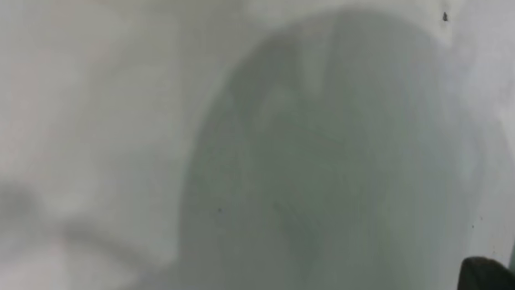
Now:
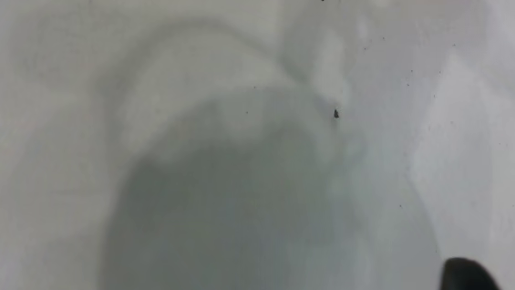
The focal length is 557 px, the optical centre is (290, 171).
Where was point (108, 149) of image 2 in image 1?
[224, 34]
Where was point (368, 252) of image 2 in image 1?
[462, 171]
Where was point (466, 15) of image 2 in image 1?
out of view
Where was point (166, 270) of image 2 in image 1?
[271, 162]
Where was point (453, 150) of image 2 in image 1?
out of view
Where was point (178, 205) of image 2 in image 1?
[285, 100]
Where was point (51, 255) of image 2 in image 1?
[170, 132]
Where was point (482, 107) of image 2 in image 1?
out of view
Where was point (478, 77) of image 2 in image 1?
out of view
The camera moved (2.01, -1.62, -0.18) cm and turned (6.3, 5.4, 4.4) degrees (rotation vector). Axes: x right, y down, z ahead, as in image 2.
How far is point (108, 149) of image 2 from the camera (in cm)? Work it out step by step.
Match in image 1: (224, 34)
Lens distortion: small
With the camera's turn undone = (224, 34) rotated by (-6.3, -5.4, -4.4) degrees = (164, 103)
Parallax in x = 164 - 108 = 56 px
Pixels from centre = 164 - 290 = -126 px
Depth = (focal length × move right - pixels from centre × move ahead) / parallax = (557 × 2.01 - (-126) × (-0.18)) / 56 = (1119.57 - 22.68) / 56 = 1096.89 / 56 = 19.6 cm
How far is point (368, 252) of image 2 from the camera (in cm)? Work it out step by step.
Match in image 1: (462, 171)
Lens distortion: small
With the camera's turn undone = (462, 171) rotated by (-6.3, -5.4, -4.4) degrees = (408, 221)
Parallax in x = 408 - 368 = 40 px
Pixels from centre = 408 - 290 = 118 px
Depth = (focal length × move right - pixels from centre × move ahead) / parallax = (557 × 2.01 - 118 × (-0.18)) / 40 = (1119.57 - (-21.24)) / 40 = 1140.81 / 40 = 28.5 cm
